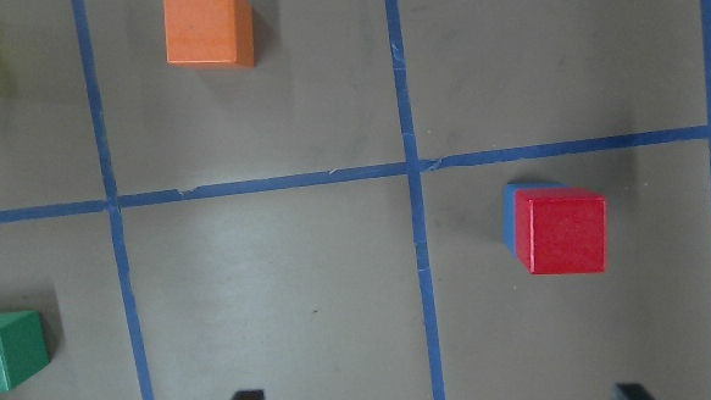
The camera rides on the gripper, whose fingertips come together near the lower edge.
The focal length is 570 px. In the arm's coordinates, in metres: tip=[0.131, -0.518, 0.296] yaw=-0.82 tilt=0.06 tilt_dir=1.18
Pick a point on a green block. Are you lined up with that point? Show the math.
Green block: at (22, 346)
Going straight down, the gripper lands at: (417, 243)
Error right in the image ~ -0.316 m
Error up in the image ~ -0.075 m
Image right, in the arm's axes = (cos(yaw), sin(yaw)) = (cos(-0.82), sin(-0.82)) = (0.682, -0.731)
Image up, in the arm's axes = (-sin(yaw), cos(yaw)) = (0.731, 0.682)
Move = error right * image right + error up * image up = -0.316 * (0.682, -0.731) + (-0.075) * (0.731, 0.682) = (-0.270, 0.180) m
New position = tip + move = (0.131, -0.518) + (-0.270, 0.180) = (-0.139, -0.338) m
Distance to move = sqrt((-0.270)**2 + 0.180**2) = 0.324 m
Lined up (within 0.02 m)? 0.324 >= 0.02, so no
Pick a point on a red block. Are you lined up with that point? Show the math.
Red block: at (559, 220)
Going straight down, the gripper lands at: (417, 243)
Error right in the image ~ 0.087 m
Error up in the image ~ 0.028 m
Image right, in the arm's axes = (cos(yaw), sin(yaw)) = (cos(-0.82), sin(-0.82)) = (0.682, -0.731)
Image up, in the arm's axes = (-sin(yaw), cos(yaw)) = (0.731, 0.682)
Move = error right * image right + error up * image up = 0.087 * (0.682, -0.731) + 0.028 * (0.731, 0.682) = (0.080, -0.045) m
New position = tip + move = (0.131, -0.518) + (0.080, -0.045) = (0.211, -0.563) m
Distance to move = sqrt(0.080**2 + (-0.045)**2) = 0.092 m
Lined up (within 0.02 m)? 0.092 >= 0.02, so no
